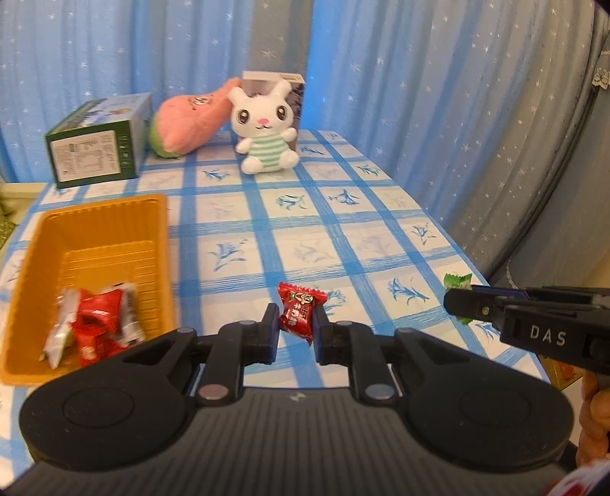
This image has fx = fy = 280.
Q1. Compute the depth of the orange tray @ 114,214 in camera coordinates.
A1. 34.9 cm.

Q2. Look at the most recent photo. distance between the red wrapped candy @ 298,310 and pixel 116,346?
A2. 22.3 cm.

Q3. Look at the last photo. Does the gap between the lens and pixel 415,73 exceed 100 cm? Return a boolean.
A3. False

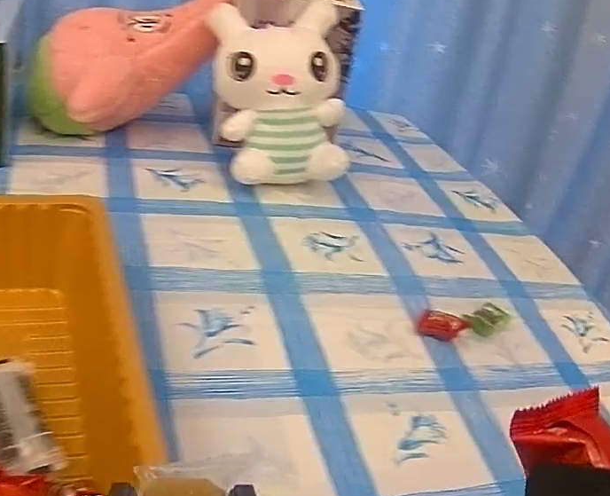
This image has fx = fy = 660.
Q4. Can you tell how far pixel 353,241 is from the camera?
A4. 61.2 cm.

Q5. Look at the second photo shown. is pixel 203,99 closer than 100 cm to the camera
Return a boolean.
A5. True

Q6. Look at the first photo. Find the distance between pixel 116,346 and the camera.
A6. 24.0 cm.

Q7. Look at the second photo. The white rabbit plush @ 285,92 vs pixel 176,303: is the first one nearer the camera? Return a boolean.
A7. False

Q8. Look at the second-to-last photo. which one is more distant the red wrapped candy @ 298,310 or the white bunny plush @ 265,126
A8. The white bunny plush.

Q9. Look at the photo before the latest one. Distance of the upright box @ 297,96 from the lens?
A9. 55.6 cm.

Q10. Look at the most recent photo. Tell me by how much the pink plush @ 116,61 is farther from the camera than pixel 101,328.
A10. 26.7 cm.

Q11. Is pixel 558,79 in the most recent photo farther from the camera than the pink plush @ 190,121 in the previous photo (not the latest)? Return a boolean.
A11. True

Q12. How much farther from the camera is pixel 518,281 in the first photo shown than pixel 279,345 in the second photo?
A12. 52.9 cm.

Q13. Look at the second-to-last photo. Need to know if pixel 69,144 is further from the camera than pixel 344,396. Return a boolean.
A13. True

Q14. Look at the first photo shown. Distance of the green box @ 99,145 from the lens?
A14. 42.8 cm.

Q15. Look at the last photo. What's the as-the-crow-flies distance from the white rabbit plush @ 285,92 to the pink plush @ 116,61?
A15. 17.4 cm.

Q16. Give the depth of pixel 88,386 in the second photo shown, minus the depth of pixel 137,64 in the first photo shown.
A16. -28.2 cm.

